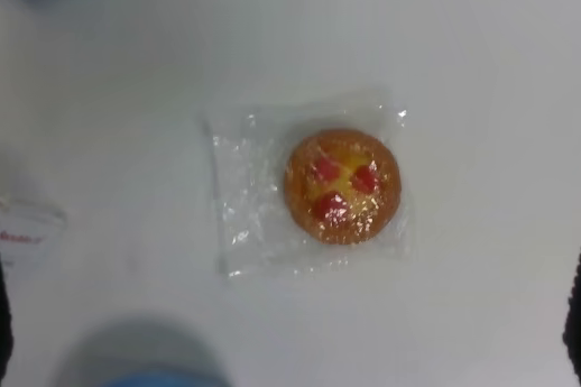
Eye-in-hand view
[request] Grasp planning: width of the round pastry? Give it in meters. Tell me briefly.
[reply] It measures about 0.07 m.
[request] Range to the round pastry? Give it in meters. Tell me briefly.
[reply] Its depth is about 0.41 m.
